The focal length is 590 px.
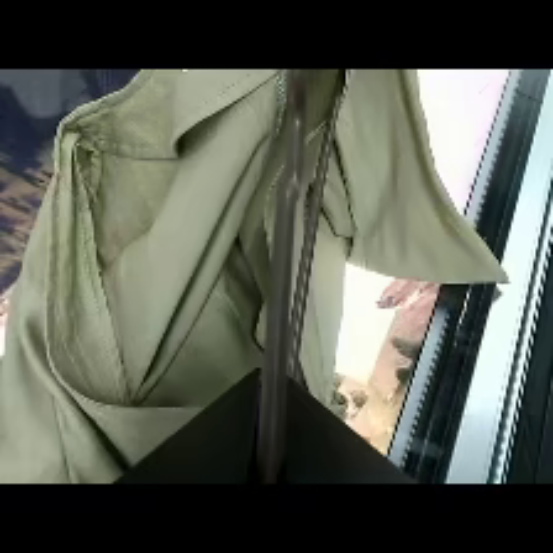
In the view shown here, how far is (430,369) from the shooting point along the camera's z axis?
44.5 centimetres

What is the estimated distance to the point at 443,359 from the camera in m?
0.451

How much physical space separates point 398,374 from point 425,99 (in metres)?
0.314

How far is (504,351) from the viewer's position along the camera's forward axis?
0.463 m

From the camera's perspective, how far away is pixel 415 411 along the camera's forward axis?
42.5 centimetres

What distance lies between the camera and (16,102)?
19.61 inches

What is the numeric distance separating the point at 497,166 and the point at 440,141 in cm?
5.9

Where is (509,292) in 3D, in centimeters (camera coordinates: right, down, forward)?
(21.0, 0.5, 49.4)

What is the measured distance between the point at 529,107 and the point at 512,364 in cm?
31.6

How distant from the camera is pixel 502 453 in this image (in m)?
0.418

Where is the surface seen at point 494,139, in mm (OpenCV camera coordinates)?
(237, -148, 593)

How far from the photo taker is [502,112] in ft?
2.023

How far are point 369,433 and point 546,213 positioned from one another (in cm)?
28.8

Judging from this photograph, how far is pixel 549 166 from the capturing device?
581 mm

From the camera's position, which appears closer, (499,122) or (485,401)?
(485,401)

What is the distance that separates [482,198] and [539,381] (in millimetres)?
180

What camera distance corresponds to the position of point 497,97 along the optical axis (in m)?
0.628

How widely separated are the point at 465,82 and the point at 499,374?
338mm

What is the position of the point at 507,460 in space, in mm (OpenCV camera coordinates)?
(175, 122, 416)

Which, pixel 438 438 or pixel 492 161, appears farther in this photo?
pixel 492 161
